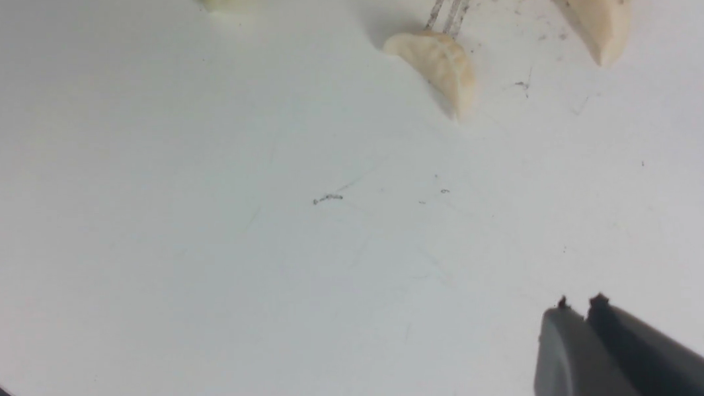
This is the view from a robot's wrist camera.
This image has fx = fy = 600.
the point at x=651, y=18 distance from viewpoint: 0.327 m
the point at x=231, y=103 depth from viewpoint: 0.342 m
straight-line distance the point at x=205, y=137 to the point at x=509, y=231: 0.176 m
lens-to-point at x=277, y=40 distance: 0.345 m
sensor-to-point at x=509, y=231 distance: 0.317 m
